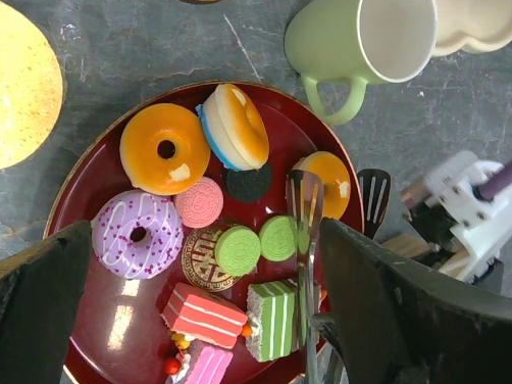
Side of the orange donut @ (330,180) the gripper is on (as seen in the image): left
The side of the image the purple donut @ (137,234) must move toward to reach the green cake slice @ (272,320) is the right.
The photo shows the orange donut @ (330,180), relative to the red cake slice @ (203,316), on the right.
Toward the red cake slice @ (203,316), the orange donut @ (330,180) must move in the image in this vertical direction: down.
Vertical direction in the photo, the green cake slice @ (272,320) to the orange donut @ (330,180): up.
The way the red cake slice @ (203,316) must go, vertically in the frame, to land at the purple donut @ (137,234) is up.
